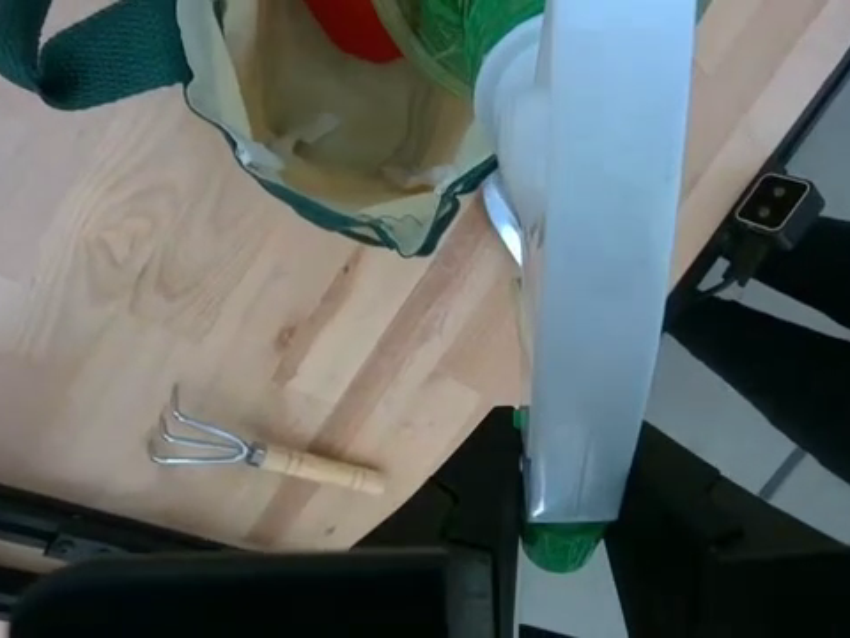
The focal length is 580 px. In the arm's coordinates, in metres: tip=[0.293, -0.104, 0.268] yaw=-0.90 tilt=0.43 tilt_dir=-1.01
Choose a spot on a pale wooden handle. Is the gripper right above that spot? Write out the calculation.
Pale wooden handle: at (307, 466)
Going straight down, the gripper lands at: (377, 251)
Gap right in the image ≈ -0.033 m
Gap up in the image ≈ -0.172 m
Image right, in the arm's axes = (cos(yaw), sin(yaw)) = (cos(-0.90), sin(-0.90)) = (0.622, -0.783)
Image up, in the arm's axes = (-sin(yaw), cos(yaw)) = (0.783, 0.622)
Move = gap right · image right + gap up · image up = -0.033 · (0.622, -0.783) + (-0.172) · (0.783, 0.622) = (-0.155, -0.081) m
Goal = tip + move = (0.293, -0.104) + (-0.155, -0.081) = (0.138, -0.185) m
Length of the move = √((-0.155)² + (-0.081)²) = 0.175 m
Lined up (within 0.02 m)? 0.175 ≥ 0.02, so no
